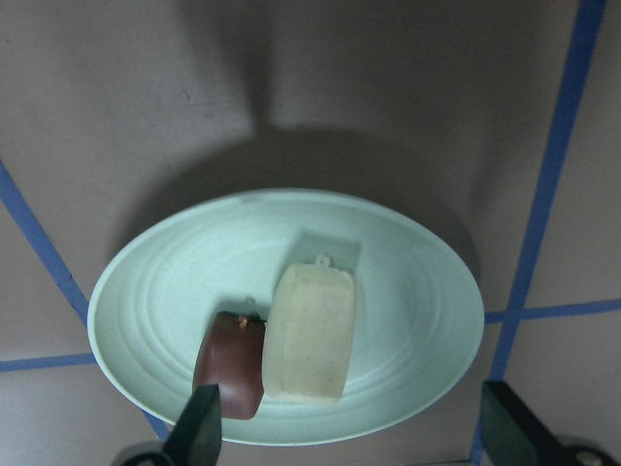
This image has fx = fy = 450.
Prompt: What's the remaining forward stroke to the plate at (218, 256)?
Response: 6.6 cm

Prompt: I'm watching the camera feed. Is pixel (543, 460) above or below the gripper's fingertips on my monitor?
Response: below

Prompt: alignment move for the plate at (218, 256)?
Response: 5.9 cm to the left, 3.9 cm up

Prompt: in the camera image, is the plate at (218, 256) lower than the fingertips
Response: no

